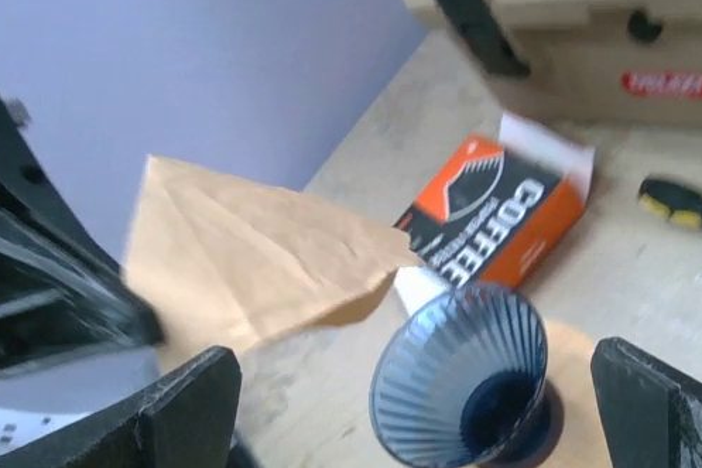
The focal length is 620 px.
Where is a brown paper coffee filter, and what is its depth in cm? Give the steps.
Position in the image: (257, 263)
Endpoints: (128, 254), (367, 316)
Size in pixels = √((367 − 128)² + (316 − 254)²) = 247 px
Actual size ≈ 8.2 cm
Depth = focal length × actual size / size in pixels = 620 × 8.2 / 247 = 20.6 cm
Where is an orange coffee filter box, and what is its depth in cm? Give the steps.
Position in the image: (490, 217)
Endpoints: (440, 276), (536, 162)
Size in pixels = √((536 − 440)² + (276 − 162)²) = 149 px
Actual size ≈ 12.9 cm
Depth = focal length × actual size / size in pixels = 620 × 12.9 / 149 = 53.7 cm
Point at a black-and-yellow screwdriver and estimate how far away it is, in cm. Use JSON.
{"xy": [668, 197], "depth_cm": 47.3}
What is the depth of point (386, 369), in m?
0.312
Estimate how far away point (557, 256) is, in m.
0.539
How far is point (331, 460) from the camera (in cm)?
57.7
